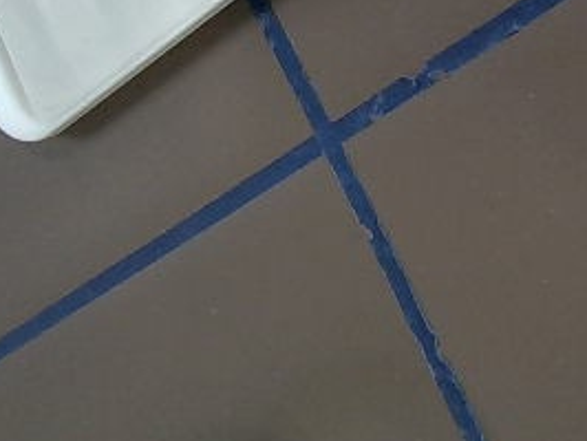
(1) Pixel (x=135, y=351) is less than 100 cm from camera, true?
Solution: Yep
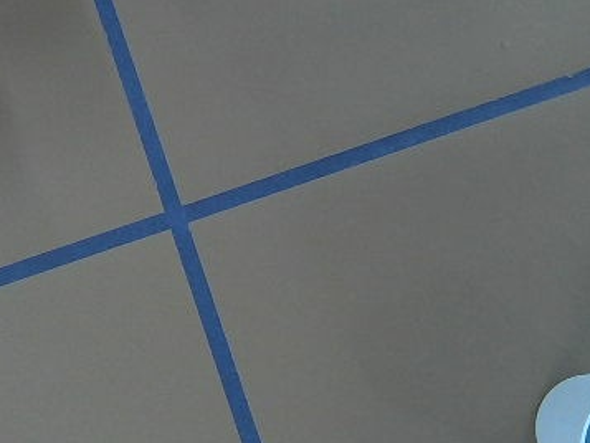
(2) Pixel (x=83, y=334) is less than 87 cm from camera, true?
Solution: Yep
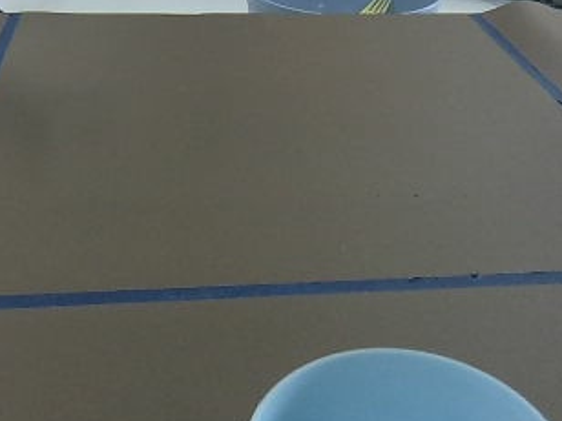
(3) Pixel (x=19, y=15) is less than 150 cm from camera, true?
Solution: Yep
